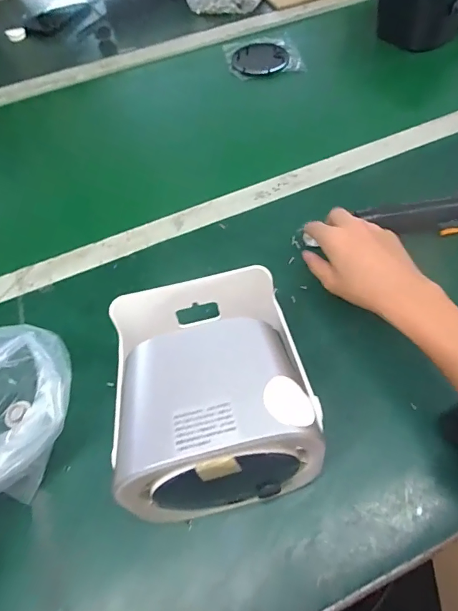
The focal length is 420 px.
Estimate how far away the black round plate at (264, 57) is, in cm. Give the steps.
Opposite edges: (230, 60), (290, 57)
Real span ~ 11.0 cm
Apparent span = sqrt((290 - 230)**2 + (60 - 57)**2) = 60 px
Depth = focal length * real span / apparent span = 420 * 11.0 / 60 = 77.0 cm
